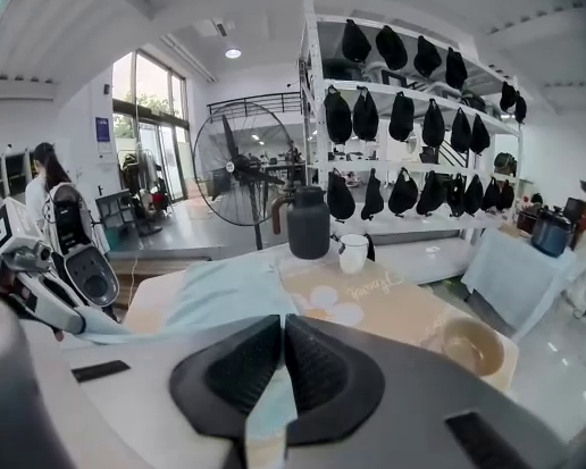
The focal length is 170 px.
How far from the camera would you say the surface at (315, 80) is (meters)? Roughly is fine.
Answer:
0.66 m.
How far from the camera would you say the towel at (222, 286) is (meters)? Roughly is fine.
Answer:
0.41 m.
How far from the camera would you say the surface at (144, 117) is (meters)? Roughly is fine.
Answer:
2.71 m.
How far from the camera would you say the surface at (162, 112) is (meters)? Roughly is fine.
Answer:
3.28 m.
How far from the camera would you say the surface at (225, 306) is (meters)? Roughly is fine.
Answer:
0.36 m.
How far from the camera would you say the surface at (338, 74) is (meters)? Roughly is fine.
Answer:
0.71 m.
